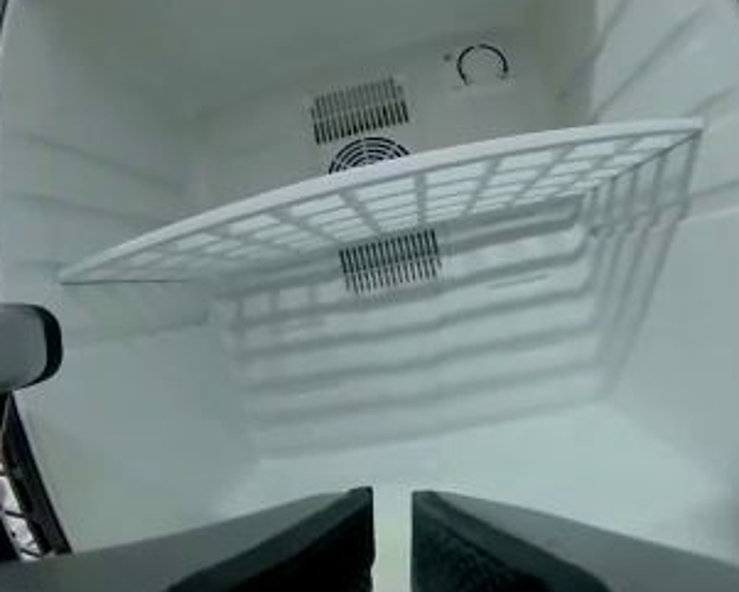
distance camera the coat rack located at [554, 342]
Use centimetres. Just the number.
not visible
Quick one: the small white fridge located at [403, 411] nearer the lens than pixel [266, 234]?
no
